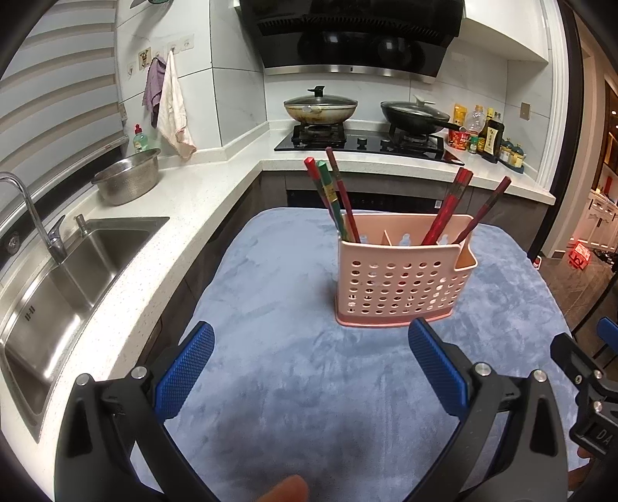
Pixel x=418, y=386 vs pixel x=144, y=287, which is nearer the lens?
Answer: pixel x=418, y=386
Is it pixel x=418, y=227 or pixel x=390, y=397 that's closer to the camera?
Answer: pixel x=390, y=397
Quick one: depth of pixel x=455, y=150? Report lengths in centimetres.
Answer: 96.4 cm
